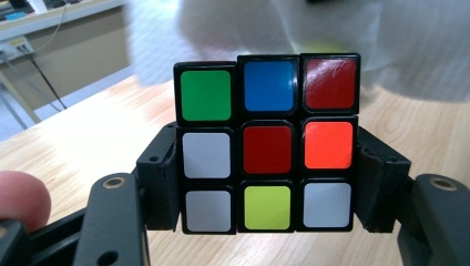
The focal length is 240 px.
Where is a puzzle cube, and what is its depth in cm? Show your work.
Pixel: (267, 145)
Edge pixels: (178, 145), (355, 141)
Apparent size = √((355 − 178)² + (145 − 141)²) = 177 px
Real size ≈ 6.1 cm
Distance = focal length × real size / apparent size = 240 × 6.1 / 177 = 8.3 cm
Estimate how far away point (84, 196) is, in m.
0.247
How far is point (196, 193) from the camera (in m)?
0.085
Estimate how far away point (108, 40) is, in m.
1.445
